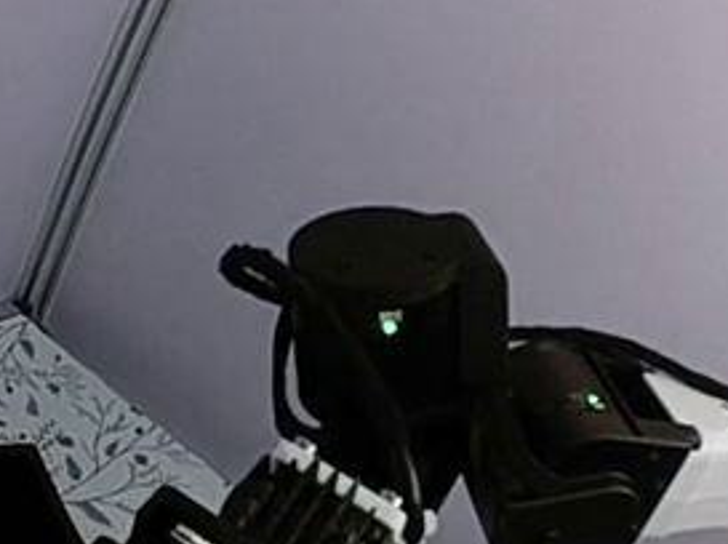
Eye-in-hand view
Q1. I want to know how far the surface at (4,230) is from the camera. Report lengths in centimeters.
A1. The camera is 88.0cm from the surface at (4,230).

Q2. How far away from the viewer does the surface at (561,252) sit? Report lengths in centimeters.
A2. Roughly 76.0cm.

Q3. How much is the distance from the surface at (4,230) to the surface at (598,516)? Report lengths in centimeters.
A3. Estimated: 73.6cm.

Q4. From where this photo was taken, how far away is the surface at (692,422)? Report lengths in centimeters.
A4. 34.7cm from the camera.

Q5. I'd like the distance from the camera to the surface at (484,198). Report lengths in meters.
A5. 0.777m.

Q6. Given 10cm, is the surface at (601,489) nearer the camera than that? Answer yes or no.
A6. no

